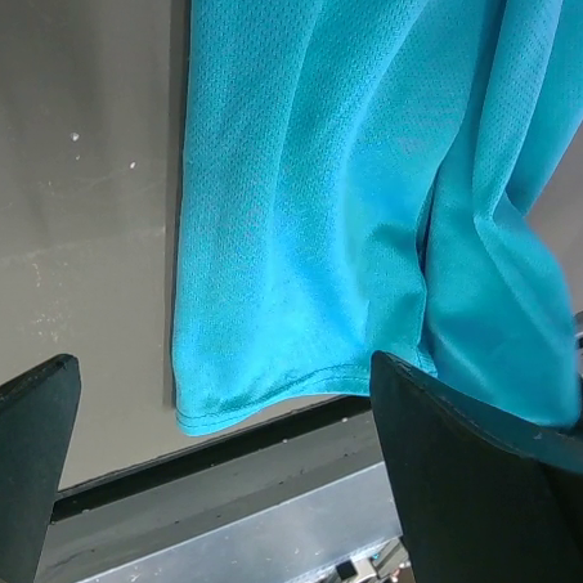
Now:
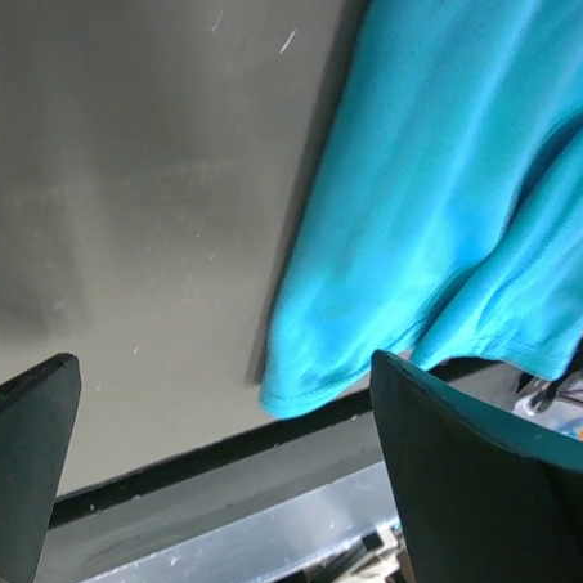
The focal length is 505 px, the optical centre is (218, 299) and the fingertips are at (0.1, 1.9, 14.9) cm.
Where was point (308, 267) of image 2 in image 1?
[187, 311]
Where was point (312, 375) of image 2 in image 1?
[214, 399]
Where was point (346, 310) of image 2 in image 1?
[229, 345]
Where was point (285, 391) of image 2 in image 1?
[191, 411]
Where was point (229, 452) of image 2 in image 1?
[168, 470]
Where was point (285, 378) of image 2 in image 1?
[190, 399]
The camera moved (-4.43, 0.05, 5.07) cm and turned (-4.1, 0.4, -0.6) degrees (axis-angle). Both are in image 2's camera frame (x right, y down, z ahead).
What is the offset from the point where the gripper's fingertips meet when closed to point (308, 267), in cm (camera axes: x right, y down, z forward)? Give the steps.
In image 1: (187, 311)
Lens distortion: small
Without the rotation = (187, 311) rotated by (4.1, -0.4, 0.6) degrees = (183, 274)
Shift in x = 183 − 308 = -125 px
Pixels from centre = 183 − 218 = -35 px
Depth = (focal length × move right − pixels from centre × move ahead) / shift = (505 × (-4.43) − (-35) × 5.07) / (-125) = (-2237.15 − (-177.45)) / (-125) = -2059.7 / (-125) = 16.5 cm
Right of the camera = (x − centre x) × depth / focal length = (308 − 218) × 16.5 / 505 = 2.9 cm
Down from the camera = (y − centre y) × depth / focal length = (267 − 299) × 16.5 / 505 = -1.0 cm
Offset = (right, down, depth) − fingertips = (2.9, -1.0, 16.5) − (0.1, 1.9, 14.9) = (2.8, -2.9, 1.6) cm
Between the fingers? no
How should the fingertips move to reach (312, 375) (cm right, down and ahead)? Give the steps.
In image 1: (214, 399)
Lens distortion: small
Without the rotation = (214, 399) rotated by (4.1, -0.4, 0.6) degrees = (210, 362)
Shift in x = 210 − 312 = -102 px
Pixels from centre = 210 − 218 = -8 px
Depth = (focal length × move right − pixels from centre × move ahead) / shift = (505 × (-4.43) − (-8) × 5.07) / (-102) = (-2237.15 − (-40.56)) / (-102) = -2196.59 / (-102) = 21.5 cm
Right of the camera = (x − centre x) × depth / focal length = (312 − 218) × 21.5 / 505 = 4.0 cm
Down from the camera = (y − centre y) × depth / focal length = (375 − 299) × 21.5 / 505 = 3.2 cm
Offset = (right, down, depth) − fingertips = (4.0, 3.2, 21.5) − (0.1, 1.9, 14.9) = (3.9, 1.3, 6.6) cm
Between the fingers? no
